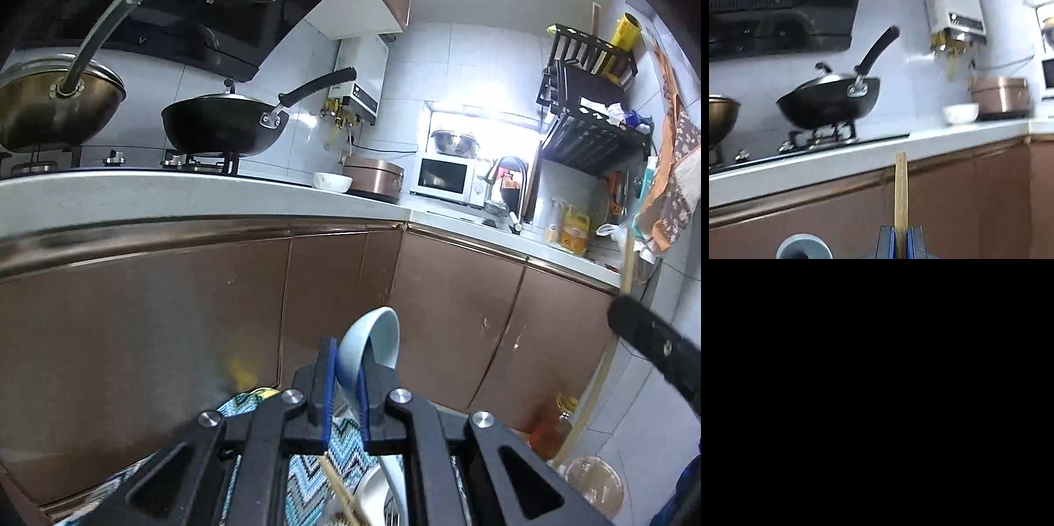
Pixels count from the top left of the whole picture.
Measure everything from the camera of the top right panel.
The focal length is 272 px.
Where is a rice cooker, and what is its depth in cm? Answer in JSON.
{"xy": [1000, 98], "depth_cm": 124.4}
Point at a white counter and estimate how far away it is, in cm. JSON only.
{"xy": [850, 155], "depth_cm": 49.5}
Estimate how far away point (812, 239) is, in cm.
22.0
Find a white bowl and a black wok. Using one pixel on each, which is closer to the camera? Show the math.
White bowl: pixel (960, 114), depth ≈ 122.6 cm
Black wok: pixel (828, 103), depth ≈ 67.8 cm
Compare the depths: 67.8 < 122.6
Closer to the camera: black wok
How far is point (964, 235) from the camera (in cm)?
70.8
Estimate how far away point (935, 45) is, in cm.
134.7
